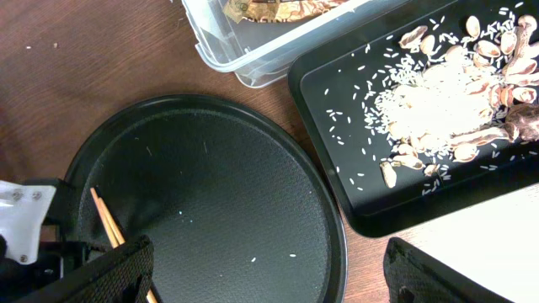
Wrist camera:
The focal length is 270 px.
**Question:** Where does the round tray seen at (210, 194) sit laterally compared with the fingertips?
A: right by 67 mm B: left by 67 mm
**Answer:** B

**Question:** How far does the round tray seen at (210, 194) lie from the point of view of this shot?
A: 1278 mm B: 162 mm C: 322 mm D: 642 mm
**Answer:** C

**Question:** how far ahead along the gripper direction is the flat black tray seen at (354, 168)
A: 349 mm B: 184 mm
**Answer:** B

**Question:** sideways offset the flat black tray seen at (354, 168) vs gripper
A: right by 91 mm B: left by 91 mm
**Answer:** A

